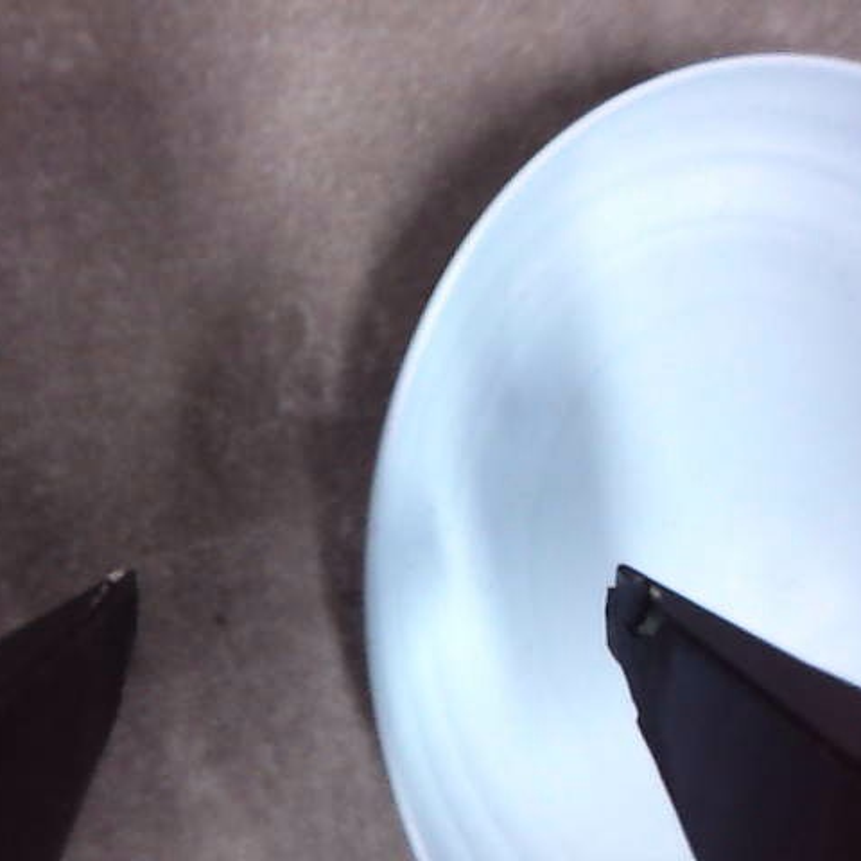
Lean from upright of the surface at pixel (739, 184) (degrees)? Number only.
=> 64
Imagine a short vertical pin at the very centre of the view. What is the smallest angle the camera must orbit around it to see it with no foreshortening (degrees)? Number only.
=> 69
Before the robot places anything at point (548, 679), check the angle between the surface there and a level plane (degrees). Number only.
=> 12
